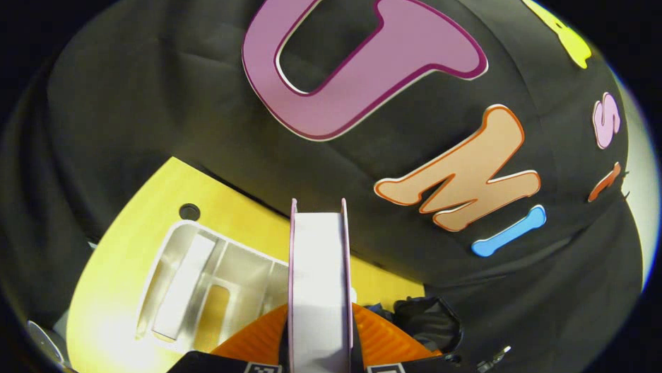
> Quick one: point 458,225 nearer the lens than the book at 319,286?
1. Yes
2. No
2
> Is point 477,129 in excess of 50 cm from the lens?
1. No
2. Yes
1
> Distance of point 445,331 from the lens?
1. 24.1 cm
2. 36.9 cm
2
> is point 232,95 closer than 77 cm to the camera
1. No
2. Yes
2
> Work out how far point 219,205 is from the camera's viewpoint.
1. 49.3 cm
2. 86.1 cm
1
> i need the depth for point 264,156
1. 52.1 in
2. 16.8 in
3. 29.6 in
2
